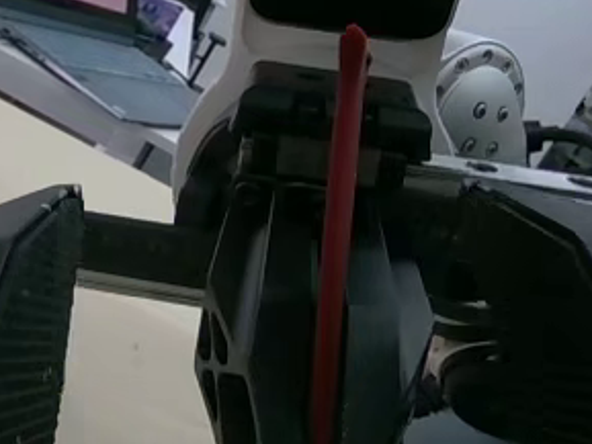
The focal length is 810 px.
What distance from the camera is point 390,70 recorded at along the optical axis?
0.165 m

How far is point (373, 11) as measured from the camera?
0.156 meters

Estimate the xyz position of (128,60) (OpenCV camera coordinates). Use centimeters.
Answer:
(-22.9, -22.0, 107.9)

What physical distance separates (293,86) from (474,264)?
0.226 ft

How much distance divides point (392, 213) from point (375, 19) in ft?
0.124

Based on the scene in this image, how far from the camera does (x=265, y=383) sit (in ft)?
0.325

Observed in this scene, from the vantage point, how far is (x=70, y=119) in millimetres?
898

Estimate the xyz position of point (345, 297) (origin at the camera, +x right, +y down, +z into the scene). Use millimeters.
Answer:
(6, 9, 105)

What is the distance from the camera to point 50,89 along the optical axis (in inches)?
35.10

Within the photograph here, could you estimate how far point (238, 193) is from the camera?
14.8 centimetres

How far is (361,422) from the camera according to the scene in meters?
0.095

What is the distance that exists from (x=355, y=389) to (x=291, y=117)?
0.062m

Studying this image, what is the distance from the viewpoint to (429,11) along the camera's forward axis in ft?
0.513

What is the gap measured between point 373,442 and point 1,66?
34.82 inches

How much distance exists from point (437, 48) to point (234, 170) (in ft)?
0.156

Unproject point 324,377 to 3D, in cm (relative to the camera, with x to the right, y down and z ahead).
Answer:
(0.3, 1.8, 9.8)

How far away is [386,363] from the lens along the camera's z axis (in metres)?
0.101
